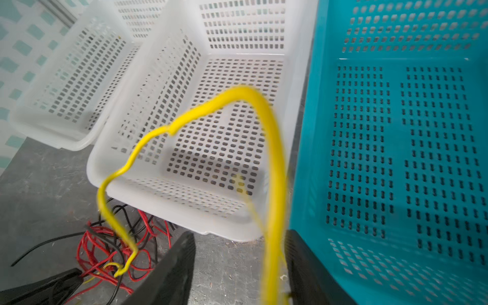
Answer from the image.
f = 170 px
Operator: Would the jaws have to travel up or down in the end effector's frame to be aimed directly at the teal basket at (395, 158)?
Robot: down
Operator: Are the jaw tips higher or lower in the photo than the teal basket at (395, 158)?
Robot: lower
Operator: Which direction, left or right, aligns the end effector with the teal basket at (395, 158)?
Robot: right
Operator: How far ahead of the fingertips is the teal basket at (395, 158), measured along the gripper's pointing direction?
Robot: 14.8 centimetres
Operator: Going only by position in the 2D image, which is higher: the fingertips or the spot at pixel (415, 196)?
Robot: the spot at pixel (415, 196)
